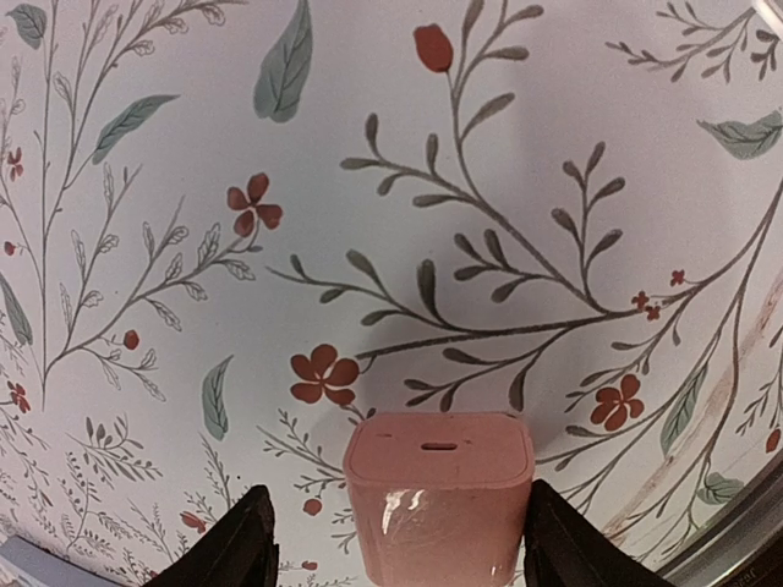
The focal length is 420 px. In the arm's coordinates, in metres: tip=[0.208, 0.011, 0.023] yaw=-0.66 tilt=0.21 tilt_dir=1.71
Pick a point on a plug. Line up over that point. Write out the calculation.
Plug: pixel (438, 495)
Spot straight below the gripper: (398, 506)
Error right in the picture ≈ 0.010 m
Error up in the picture ≈ 0.014 m
Picture right, in the arm's axes = (cos(yaw), sin(yaw)) = (cos(-0.66), sin(-0.66)) = (0.790, -0.613)
Picture up, in the arm's axes = (-sin(yaw), cos(yaw)) = (0.613, 0.790)
Move = error right * picture right + error up * picture up = 0.010 * (0.790, -0.613) + 0.014 * (0.613, 0.790) = (0.016, 0.005) m
Target = tip + move = (0.208, 0.011) + (0.016, 0.005) = (0.224, 0.016) m
Distance to move = sqrt(0.016^2 + 0.005^2) = 0.017 m
Lined up to begin with (within 0.02 m)? 0.017 < 0.02, so yes
